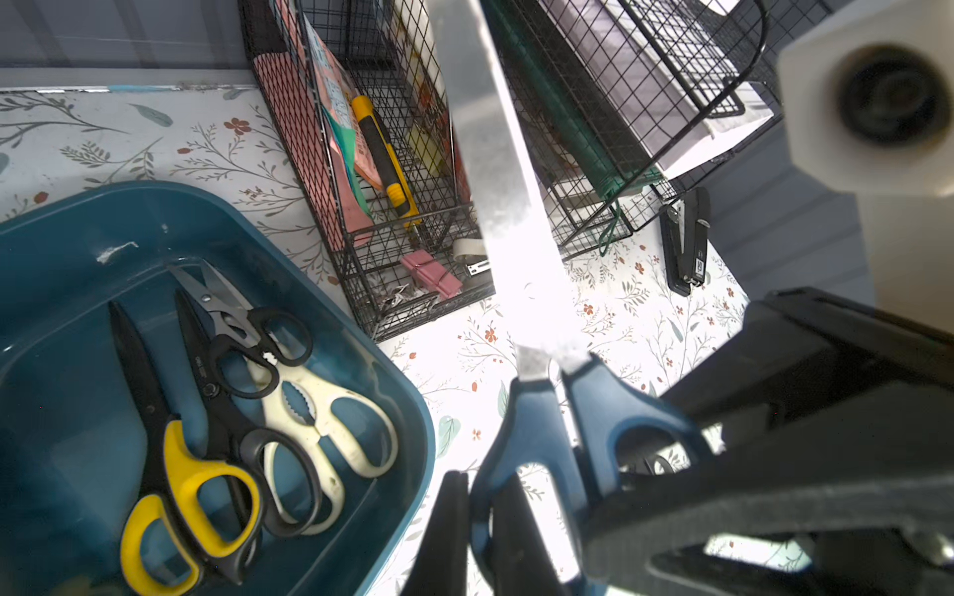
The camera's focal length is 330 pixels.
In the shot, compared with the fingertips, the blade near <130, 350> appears higher.
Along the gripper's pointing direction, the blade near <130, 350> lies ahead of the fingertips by 11.0 centimetres.
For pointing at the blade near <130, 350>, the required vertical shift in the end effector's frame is down.
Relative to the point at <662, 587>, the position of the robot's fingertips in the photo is higher.
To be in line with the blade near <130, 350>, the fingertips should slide 21.6 centimetres to the left.
